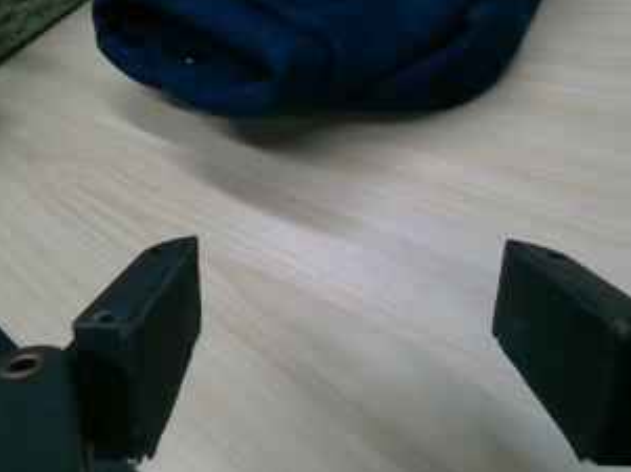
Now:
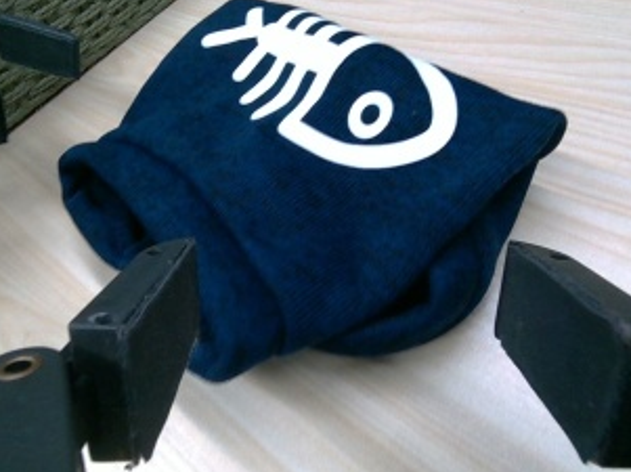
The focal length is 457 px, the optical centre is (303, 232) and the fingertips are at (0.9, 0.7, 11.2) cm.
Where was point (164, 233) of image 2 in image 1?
[206, 18]
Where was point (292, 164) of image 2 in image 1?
out of view
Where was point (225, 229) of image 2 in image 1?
[264, 8]
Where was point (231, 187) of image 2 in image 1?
out of view
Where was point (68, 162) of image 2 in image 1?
out of view
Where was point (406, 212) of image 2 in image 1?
out of view
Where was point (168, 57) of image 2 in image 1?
out of view
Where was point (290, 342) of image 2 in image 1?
[340, 70]
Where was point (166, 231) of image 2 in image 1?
[208, 15]
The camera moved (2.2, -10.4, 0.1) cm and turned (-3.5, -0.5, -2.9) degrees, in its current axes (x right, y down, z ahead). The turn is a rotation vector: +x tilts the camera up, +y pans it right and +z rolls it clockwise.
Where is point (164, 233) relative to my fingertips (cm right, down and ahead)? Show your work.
Match in image 1: (206, 18)
Lens distortion: small
With the camera's turn undone = (206, 18) rotated by (3.5, 0.5, 2.9) degrees = (219, -21)
Disparity in y = -21 - 233 = -254 px
Pixels from centre = -21 - 232 = -253 px
Depth = (focal length * move down - pixels from centre * move ahead) / disparity = (457 * (-10.4) - (-253) * 0.1) / (-254) = (-4752.8 - (-25.3)) / (-254) = -4727.5 / (-254) = 18.6 cm
Right of the camera = (x - centre x) * depth / focal length = (164 - 303) * 18.6 / 457 = -5.7 cm
Down from the camera = (y - centre y) * depth / focal length = (233 - 232) * 18.6 / 457 = 0.0 cm
From the fingertips = (right, down, depth) - fingertips = (-5.7, 0.0, 18.6) - (0.9, 0.7, 11.2) = (-6.6, -0.7, 7.4) cm
Between the fingers? no
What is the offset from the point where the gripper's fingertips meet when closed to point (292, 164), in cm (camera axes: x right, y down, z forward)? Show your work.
Match in image 1: out of view, so can't triangulate
Depth: about 18.9 cm
Right of the camera = (x - centre x) * depth / focal length = (292 - 303) * 18.9 / 457 = -0.5 cm
Down from the camera = (y - centre y) * depth / focal length = (164 - 232) * 18.9 / 457 = -2.8 cm
From the fingertips = (right, down, depth) - fingertips = (-0.5, -2.8, 18.9) - (0.9, 0.7, 11.2) = (-1.4, -3.5, 7.7) cm
Between the fingers? no
